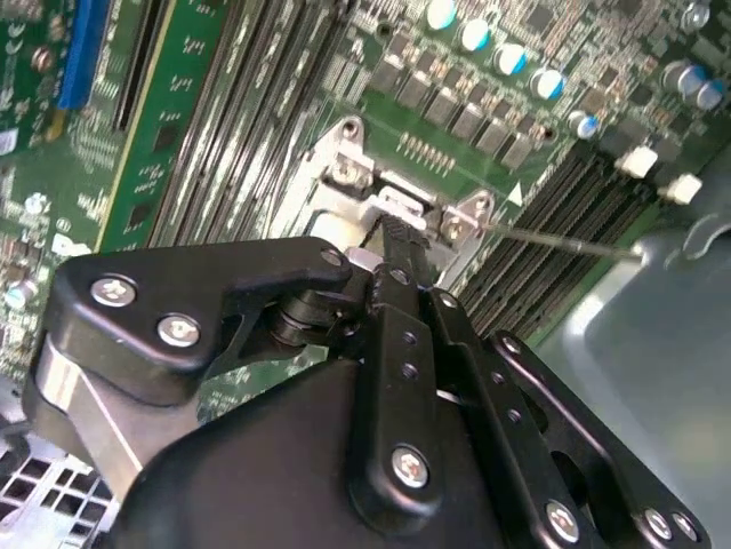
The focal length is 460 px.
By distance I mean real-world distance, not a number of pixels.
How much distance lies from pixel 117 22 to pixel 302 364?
0.15 metres

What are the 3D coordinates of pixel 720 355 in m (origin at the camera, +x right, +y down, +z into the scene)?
(0.107, 0.025, 0.134)

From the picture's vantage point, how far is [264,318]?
0.11m

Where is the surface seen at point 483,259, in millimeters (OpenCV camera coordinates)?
(49, -5, 183)

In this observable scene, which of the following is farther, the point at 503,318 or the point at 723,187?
the point at 503,318

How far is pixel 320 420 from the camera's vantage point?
0.232 feet

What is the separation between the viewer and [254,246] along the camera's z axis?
0.328 ft

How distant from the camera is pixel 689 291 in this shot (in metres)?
0.15

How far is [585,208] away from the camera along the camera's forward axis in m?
0.17

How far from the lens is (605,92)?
0.493 ft

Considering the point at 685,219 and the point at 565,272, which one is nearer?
the point at 685,219

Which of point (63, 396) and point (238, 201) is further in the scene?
point (238, 201)

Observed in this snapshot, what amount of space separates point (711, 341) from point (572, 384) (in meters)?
0.05

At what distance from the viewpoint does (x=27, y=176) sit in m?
0.17

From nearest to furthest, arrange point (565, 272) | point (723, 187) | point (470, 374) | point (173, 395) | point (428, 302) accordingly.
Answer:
point (173, 395) < point (470, 374) < point (428, 302) < point (723, 187) < point (565, 272)

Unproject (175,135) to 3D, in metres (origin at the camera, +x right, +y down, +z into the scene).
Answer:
(-0.062, -0.045, 0.149)

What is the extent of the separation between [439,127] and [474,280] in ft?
0.21

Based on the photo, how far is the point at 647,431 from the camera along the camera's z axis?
14.4 centimetres

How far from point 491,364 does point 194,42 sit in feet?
0.39

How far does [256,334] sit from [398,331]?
36 millimetres

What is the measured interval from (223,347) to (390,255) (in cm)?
6.5

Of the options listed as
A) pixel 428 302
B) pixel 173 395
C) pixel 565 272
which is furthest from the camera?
pixel 565 272

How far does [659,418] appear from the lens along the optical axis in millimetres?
143
